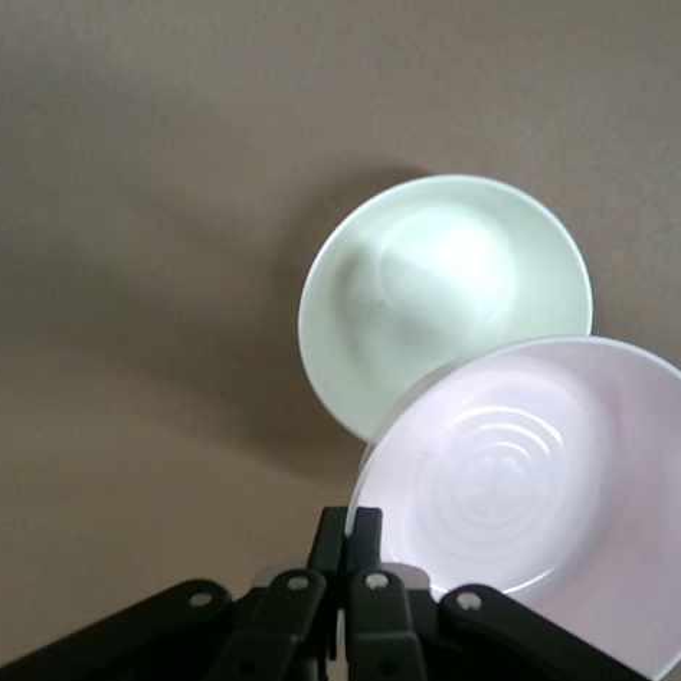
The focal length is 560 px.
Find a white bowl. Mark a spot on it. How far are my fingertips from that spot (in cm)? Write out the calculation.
Where the fingertips would meet: pixel (351, 562), depth ≈ 16.4 cm
White bowl: pixel (425, 288), depth ≈ 24.1 cm
Ahead = object depth - fingertip depth = 24.1 - 16.4 = 7.7 cm
Right of the fingertips ≈ 2.7 cm
Down from the fingertips ≈ -8.9 cm
Total distance = sqrt(ahead^2 + right^2 + down^2) = sqrt(7.7^2 + 2.7^2 + (-8.9)^2) = 12.1 cm
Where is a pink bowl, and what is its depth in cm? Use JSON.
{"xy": [555, 491], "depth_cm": 19.2}
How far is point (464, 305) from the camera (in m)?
0.246
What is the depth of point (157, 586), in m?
0.296
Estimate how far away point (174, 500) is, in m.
0.282
